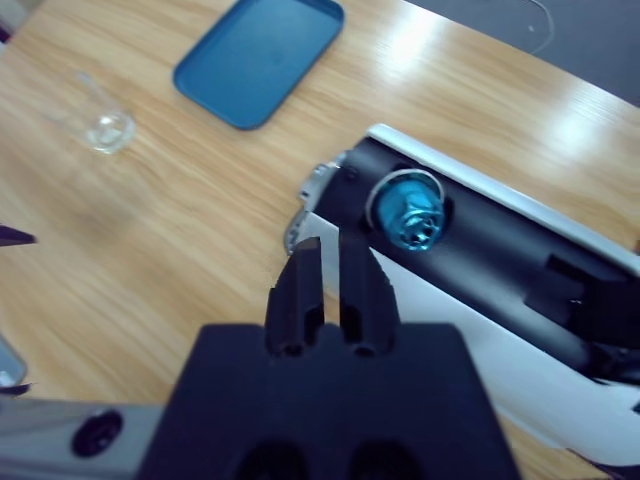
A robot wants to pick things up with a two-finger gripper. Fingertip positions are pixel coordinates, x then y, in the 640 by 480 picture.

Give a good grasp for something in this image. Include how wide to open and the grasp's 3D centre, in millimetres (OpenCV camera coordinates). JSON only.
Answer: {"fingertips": [[400, 265], [414, 160]], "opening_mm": 54, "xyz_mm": [36, -20, 136]}

